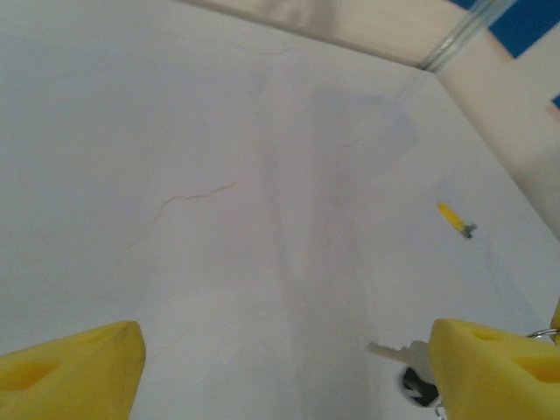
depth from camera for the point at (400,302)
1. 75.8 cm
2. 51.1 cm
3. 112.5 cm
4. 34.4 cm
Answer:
4
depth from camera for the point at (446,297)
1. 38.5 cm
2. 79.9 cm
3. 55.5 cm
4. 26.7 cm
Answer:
1
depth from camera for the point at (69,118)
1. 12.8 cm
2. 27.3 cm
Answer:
2
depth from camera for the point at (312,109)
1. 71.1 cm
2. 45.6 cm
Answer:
2
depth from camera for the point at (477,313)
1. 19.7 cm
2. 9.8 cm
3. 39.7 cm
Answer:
3
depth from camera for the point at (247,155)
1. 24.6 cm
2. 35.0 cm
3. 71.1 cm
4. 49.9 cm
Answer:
2
